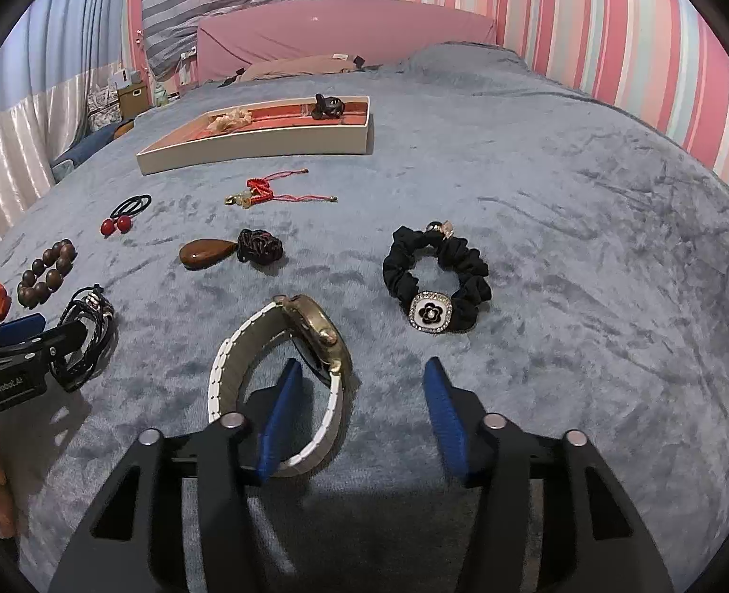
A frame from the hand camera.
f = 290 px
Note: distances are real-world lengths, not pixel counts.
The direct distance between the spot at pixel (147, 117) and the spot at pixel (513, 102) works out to 125 cm.
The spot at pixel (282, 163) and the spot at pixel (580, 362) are 32 cm apart.
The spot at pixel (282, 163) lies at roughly 28 cm from the camera.
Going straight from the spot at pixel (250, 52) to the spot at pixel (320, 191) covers 188 cm.
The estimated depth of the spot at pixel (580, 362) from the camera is 13 cm.
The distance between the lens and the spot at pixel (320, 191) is 24 cm.
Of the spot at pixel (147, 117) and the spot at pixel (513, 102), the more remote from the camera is the spot at pixel (147, 117).
